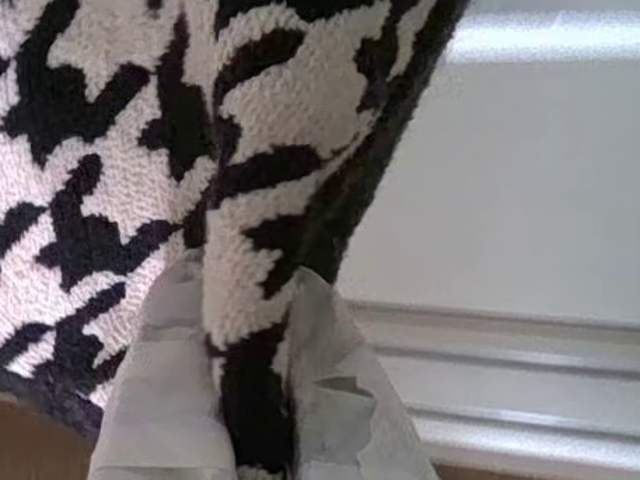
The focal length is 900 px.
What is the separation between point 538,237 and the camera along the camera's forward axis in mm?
623

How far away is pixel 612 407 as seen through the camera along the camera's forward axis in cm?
59.2

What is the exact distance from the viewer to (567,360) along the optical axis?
0.60m

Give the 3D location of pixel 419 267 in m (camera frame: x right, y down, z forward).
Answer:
(0.063, 0.020, 0.634)

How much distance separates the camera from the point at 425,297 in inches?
24.77

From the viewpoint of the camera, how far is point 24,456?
0.76 meters

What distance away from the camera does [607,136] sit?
62.8cm

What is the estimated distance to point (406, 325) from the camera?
0.63 meters

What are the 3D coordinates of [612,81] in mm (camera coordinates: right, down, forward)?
(182, -99, 634)

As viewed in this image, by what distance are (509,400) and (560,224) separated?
0.389 ft

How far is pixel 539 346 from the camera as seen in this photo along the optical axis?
23.90 inches

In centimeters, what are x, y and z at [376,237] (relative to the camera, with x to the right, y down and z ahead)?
(3.4, -0.1, 64.1)

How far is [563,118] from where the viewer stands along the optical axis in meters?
0.64
